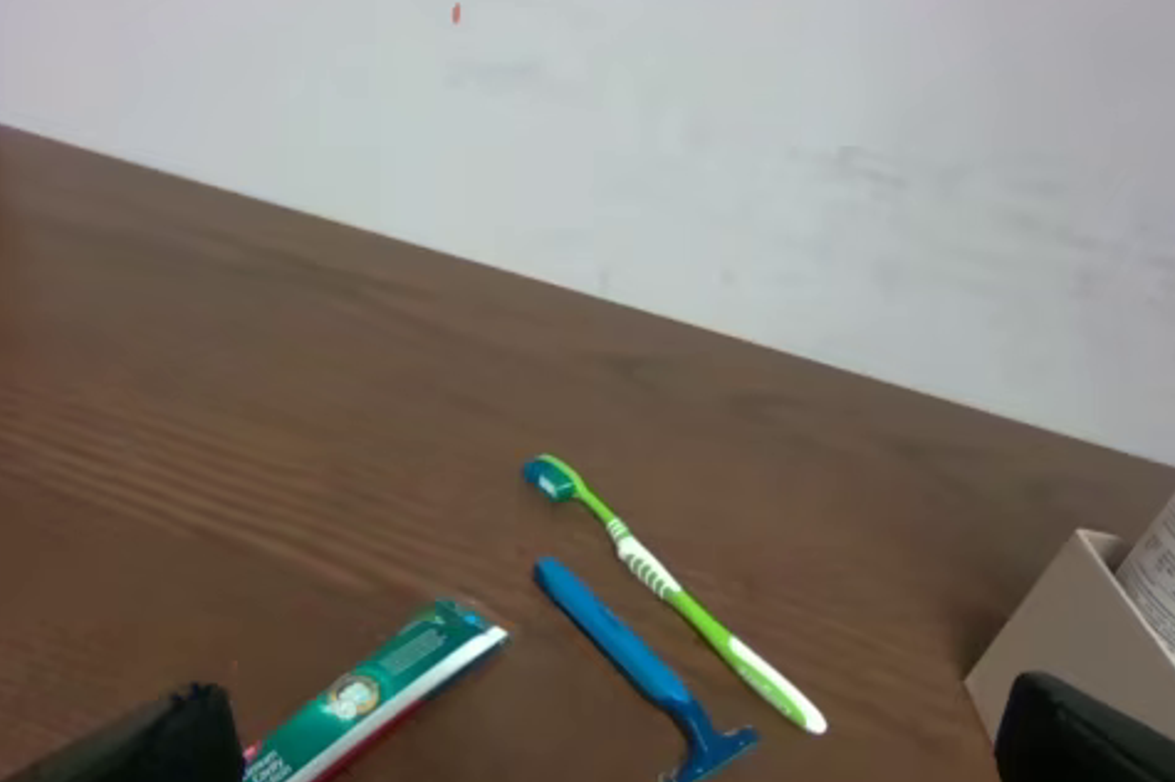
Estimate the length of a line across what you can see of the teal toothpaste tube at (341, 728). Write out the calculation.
Real size ~ 2.0 cm
Edge pixels: (316, 698), (357, 748)
Size in pixels = sqrt((357 - 316)**2 + (748 - 698)**2) = 65 px
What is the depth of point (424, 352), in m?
0.485
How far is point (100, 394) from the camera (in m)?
0.381
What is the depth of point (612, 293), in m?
0.614
